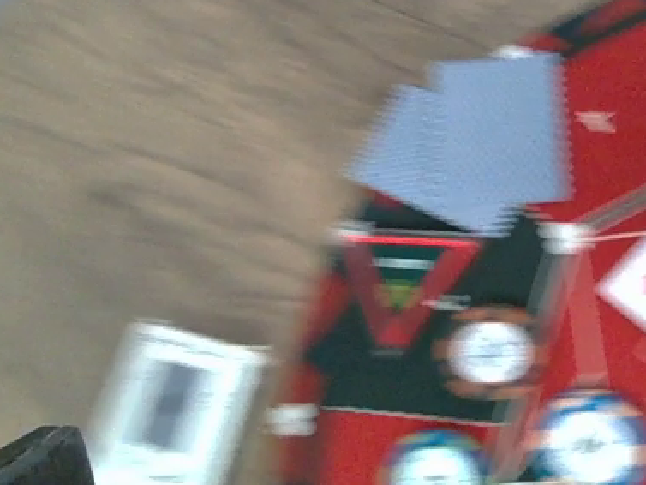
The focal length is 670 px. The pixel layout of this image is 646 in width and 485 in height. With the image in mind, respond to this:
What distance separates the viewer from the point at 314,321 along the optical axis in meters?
0.33

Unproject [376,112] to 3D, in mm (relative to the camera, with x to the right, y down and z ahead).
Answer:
(29, -71, 360)

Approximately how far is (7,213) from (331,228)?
0.22m

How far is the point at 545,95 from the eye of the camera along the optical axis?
1.062ft

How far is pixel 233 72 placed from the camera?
1.337 ft

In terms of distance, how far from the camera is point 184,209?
38.3cm

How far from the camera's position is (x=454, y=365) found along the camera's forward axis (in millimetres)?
282

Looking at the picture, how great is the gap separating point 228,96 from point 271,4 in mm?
68

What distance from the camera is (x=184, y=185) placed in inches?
15.33

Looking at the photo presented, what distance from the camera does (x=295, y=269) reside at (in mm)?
344

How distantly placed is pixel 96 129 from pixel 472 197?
246 mm

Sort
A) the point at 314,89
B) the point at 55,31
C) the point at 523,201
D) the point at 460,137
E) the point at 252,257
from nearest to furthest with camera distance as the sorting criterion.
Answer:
the point at 523,201
the point at 460,137
the point at 252,257
the point at 314,89
the point at 55,31

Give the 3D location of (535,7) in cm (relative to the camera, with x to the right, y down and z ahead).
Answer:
(11.5, -12.7, 34.8)

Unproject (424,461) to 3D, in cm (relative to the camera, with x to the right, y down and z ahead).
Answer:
(4.2, 9.1, 27.6)

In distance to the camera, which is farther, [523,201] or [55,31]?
[55,31]

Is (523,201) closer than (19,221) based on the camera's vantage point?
Yes

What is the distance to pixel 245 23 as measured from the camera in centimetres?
41.9

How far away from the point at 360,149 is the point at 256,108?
2.93 inches

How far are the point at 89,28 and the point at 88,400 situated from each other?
255mm

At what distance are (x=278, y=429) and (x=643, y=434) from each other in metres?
0.16

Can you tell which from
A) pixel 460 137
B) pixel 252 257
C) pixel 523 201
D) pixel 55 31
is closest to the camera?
pixel 523 201

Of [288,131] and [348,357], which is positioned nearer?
[348,357]

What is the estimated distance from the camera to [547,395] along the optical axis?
0.904 ft
